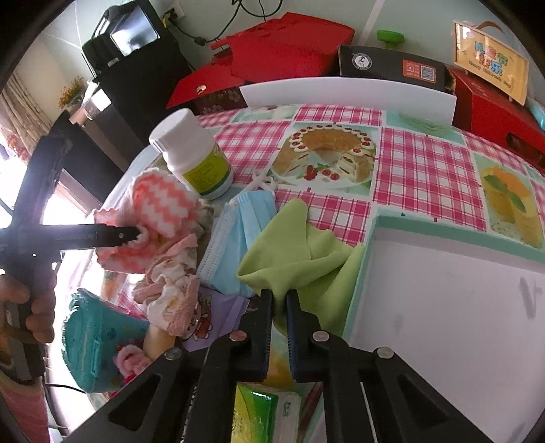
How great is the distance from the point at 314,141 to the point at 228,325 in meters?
0.212

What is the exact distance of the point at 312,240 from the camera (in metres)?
0.153

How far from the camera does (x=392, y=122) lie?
205 millimetres

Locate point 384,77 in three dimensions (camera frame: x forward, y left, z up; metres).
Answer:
(0.215, -0.166, 0.248)

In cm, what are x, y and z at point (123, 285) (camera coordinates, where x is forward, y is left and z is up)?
(21.1, 19.4, -5.7)

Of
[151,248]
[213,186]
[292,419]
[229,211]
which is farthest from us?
[213,186]

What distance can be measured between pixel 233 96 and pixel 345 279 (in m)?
0.591

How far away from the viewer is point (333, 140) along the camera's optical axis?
21.6 cm

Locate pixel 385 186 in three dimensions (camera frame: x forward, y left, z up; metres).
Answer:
(0.169, -0.100, 0.049)

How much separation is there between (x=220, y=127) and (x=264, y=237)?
0.858 feet

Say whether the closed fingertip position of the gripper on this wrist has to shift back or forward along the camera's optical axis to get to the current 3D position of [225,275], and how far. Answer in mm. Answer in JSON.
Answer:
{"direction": "forward", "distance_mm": 21}

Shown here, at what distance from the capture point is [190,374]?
0.062 m

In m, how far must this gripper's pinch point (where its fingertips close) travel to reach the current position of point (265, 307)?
0.027

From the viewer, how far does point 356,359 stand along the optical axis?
6.7 cm

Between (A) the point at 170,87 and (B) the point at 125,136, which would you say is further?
(B) the point at 125,136

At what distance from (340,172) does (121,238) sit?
204 millimetres

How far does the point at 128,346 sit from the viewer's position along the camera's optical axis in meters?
0.100

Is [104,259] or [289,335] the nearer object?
[289,335]

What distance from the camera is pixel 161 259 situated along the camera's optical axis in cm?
13.6

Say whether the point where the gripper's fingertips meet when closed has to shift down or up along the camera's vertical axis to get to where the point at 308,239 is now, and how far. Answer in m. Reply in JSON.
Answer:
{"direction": "up", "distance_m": 0.037}

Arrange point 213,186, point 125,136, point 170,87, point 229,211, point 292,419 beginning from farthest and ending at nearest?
point 125,136, point 170,87, point 213,186, point 229,211, point 292,419

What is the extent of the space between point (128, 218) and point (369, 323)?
19.6 cm

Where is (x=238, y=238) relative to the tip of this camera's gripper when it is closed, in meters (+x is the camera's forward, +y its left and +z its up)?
(0.034, 0.030, 0.038)

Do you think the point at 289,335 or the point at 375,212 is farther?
the point at 375,212

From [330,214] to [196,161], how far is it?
134mm

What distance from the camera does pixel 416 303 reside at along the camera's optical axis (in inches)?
4.52

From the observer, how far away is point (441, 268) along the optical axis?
118mm
